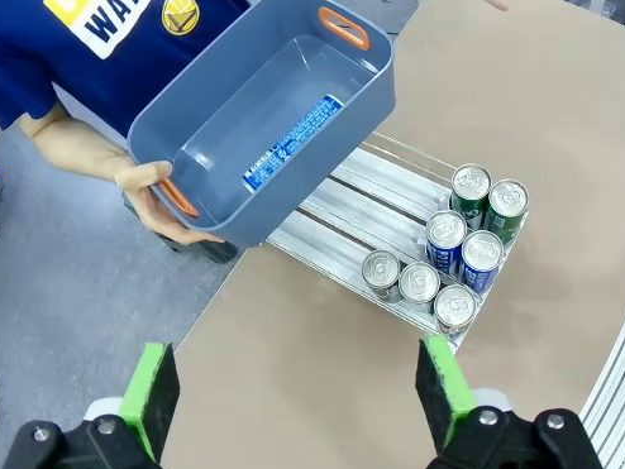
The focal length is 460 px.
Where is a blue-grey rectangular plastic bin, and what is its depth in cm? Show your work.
Location: (249, 125)
Endpoints: (170, 209), (359, 18)
Size in the image = sqrt((359 - 170)**2 + (209 - 18)**2) = 269 px
Real size ~ 31.0 cm
Depth = focal length * real size / size in the image = 460 * 31.0 / 269 = 53.0 cm
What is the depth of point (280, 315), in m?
0.713
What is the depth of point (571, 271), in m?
0.600
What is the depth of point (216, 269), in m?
1.787
